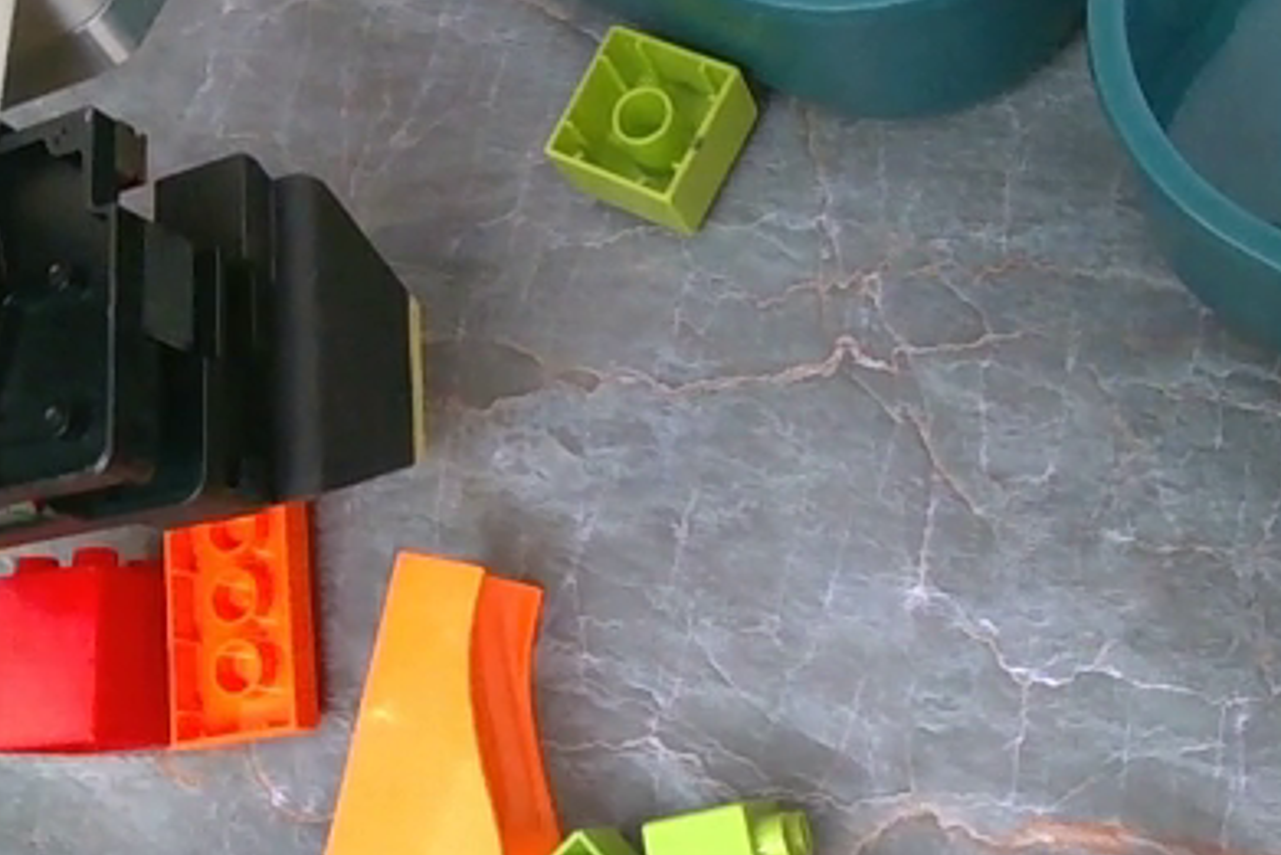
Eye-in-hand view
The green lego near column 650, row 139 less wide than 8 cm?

yes

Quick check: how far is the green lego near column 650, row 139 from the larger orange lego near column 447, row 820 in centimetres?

approximately 14.3 cm

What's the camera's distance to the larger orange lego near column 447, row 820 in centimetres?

approximately 23.9 cm

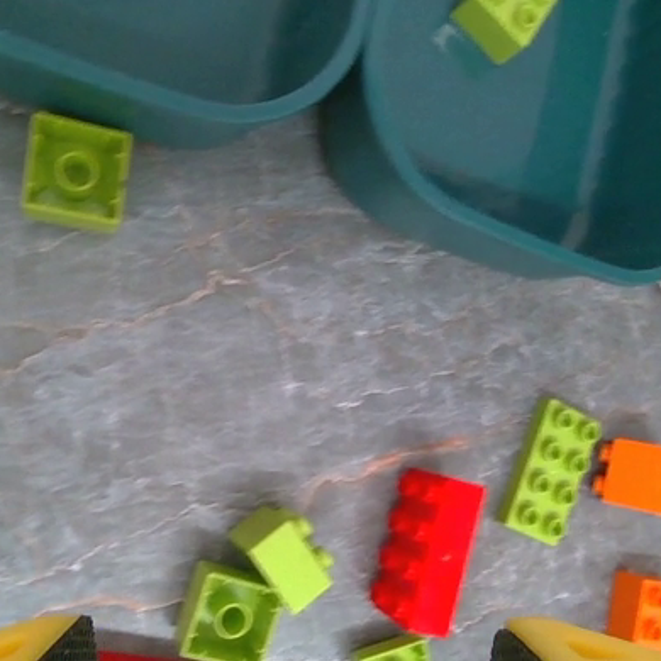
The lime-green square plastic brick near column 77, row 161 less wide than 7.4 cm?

yes

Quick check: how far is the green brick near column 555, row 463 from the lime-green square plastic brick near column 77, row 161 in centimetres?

approximately 24.1 cm

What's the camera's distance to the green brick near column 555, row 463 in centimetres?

approximately 31.0 cm

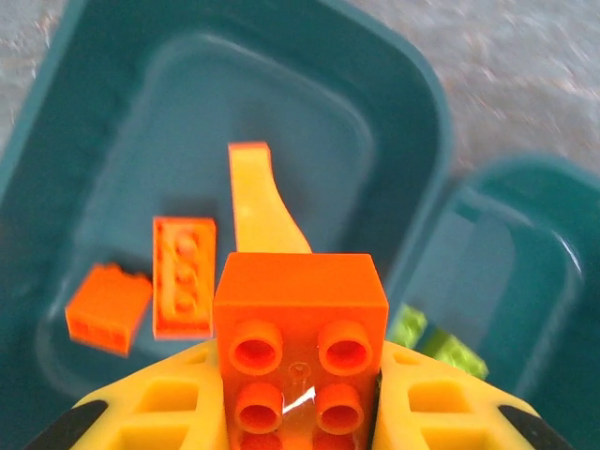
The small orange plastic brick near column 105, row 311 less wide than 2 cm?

no

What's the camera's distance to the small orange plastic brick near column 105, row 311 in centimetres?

approximately 18.2 cm

